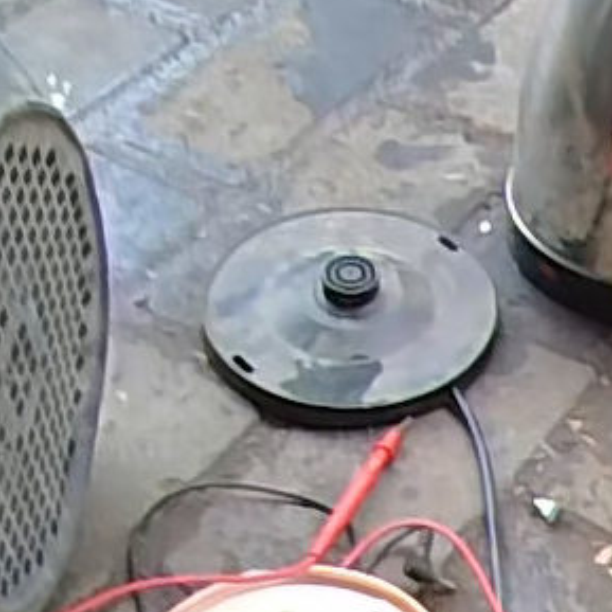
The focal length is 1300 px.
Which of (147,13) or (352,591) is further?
(147,13)

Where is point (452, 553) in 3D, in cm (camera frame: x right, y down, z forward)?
(6.6, 11.3, 58.4)

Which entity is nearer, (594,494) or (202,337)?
(594,494)

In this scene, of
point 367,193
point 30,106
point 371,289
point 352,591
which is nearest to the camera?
point 30,106

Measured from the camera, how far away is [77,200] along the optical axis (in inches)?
21.82

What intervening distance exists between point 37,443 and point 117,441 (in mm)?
125

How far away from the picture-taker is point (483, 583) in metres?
0.547

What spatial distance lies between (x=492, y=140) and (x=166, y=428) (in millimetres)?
308

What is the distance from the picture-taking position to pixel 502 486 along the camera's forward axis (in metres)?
0.617

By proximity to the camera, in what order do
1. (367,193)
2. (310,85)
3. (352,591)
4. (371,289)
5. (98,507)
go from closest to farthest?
1. (352,591)
2. (98,507)
3. (371,289)
4. (367,193)
5. (310,85)

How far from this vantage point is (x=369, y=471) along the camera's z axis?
617mm

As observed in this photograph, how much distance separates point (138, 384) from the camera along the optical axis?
0.681 metres

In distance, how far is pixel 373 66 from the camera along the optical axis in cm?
91.6

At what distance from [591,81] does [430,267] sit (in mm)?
148

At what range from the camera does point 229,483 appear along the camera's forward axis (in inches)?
24.67

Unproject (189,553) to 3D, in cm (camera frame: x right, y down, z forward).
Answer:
(-5.4, 11.3, 59.7)

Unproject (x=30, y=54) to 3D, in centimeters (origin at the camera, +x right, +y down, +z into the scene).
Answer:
(-18.7, -17.1, 94.5)

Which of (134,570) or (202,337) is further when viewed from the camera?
(202,337)

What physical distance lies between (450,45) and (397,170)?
6.22 inches

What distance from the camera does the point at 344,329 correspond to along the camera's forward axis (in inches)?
26.71

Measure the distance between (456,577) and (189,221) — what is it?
307 millimetres

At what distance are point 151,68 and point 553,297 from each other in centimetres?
35.1

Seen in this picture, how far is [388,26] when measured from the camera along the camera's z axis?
956 millimetres
